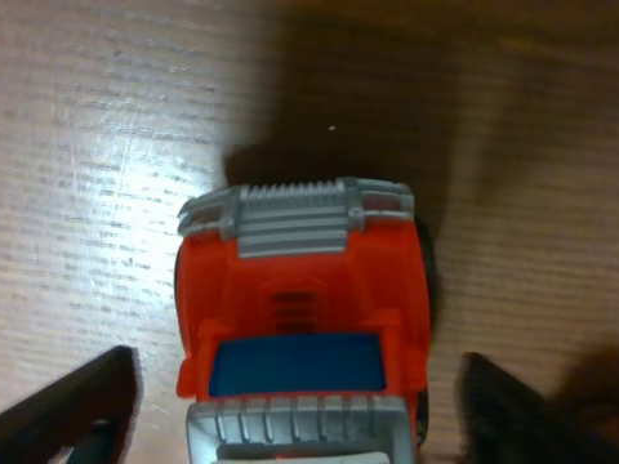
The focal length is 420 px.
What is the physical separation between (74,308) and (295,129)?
9.9 centimetres

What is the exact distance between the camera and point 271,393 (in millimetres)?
70

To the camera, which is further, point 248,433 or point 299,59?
point 299,59

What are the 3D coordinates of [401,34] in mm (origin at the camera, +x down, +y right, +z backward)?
(-47, 22, -99)

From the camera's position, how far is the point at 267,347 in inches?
3.03

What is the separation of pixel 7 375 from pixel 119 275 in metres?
0.07

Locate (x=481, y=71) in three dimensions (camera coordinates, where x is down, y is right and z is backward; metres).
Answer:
(-0.039, 0.042, -0.103)

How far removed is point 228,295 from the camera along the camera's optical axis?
3.28 inches

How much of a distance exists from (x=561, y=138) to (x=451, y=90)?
32mm

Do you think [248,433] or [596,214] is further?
[596,214]

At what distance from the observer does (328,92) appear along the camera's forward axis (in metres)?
0.11

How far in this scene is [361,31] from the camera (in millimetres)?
99

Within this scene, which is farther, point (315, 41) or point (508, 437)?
point (315, 41)

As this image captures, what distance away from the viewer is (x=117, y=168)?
0.12 m

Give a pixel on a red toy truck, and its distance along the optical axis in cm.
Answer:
[303, 321], 8.3 cm

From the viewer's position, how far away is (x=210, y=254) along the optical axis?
0.283 ft

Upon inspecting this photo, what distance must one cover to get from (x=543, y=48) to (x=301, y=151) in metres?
0.06

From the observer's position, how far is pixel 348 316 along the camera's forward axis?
8.2cm
